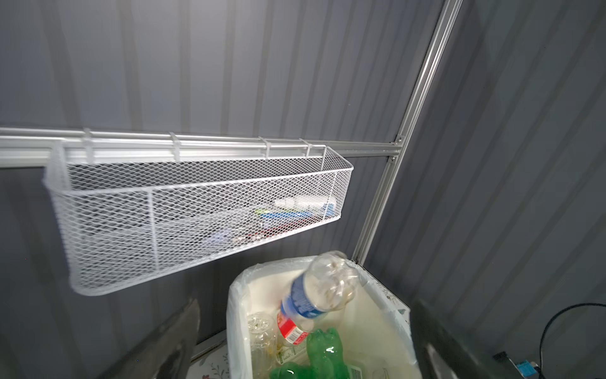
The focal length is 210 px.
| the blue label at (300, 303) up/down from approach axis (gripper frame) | 9.2 inches down |
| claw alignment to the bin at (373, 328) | 4.7 inches right and 10.4 inches down |
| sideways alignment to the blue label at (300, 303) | 0.1 inches left |
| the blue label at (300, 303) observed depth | 14.1 inches |
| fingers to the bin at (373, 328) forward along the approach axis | 6.2 inches |
